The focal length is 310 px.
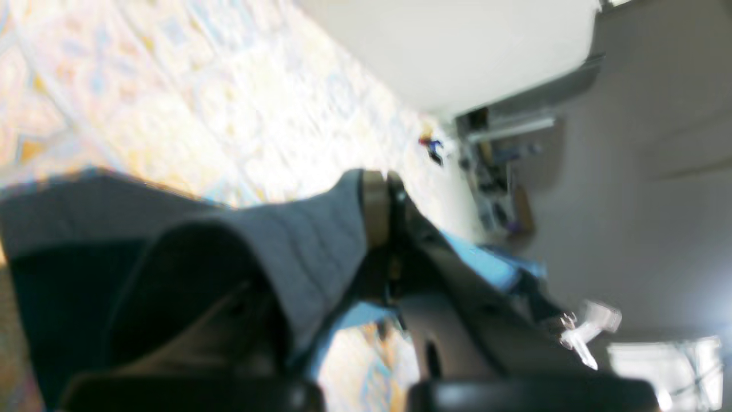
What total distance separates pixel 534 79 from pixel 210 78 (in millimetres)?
866

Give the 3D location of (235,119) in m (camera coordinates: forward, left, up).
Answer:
(0.356, 0.156, 0.103)

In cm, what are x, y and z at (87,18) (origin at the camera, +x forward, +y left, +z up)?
(24.7, 23.0, 15.5)

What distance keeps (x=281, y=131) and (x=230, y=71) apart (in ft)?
0.30

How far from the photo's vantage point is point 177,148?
291 mm

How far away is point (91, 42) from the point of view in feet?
0.80

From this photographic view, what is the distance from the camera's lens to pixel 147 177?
264 mm

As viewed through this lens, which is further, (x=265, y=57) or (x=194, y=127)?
(x=265, y=57)

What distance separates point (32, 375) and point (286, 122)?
0.34 m

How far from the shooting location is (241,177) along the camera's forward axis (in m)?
0.35

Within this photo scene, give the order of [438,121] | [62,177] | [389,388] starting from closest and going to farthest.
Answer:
[62,177] < [389,388] < [438,121]

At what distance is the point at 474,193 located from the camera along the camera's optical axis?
58.57 inches

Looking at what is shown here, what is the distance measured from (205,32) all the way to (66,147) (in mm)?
192

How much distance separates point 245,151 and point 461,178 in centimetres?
109.8

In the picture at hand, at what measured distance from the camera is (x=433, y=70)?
760 millimetres

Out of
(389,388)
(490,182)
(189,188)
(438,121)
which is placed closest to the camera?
(189,188)

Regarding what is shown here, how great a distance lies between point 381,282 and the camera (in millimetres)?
103

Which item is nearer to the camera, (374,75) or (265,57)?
(265,57)

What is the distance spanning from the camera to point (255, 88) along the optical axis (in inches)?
15.36

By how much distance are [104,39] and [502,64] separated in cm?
80.4

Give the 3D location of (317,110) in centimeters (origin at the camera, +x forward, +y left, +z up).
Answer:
(49.9, 8.8, 15.8)

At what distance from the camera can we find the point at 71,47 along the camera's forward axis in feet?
0.77

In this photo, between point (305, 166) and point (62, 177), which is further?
point (305, 166)
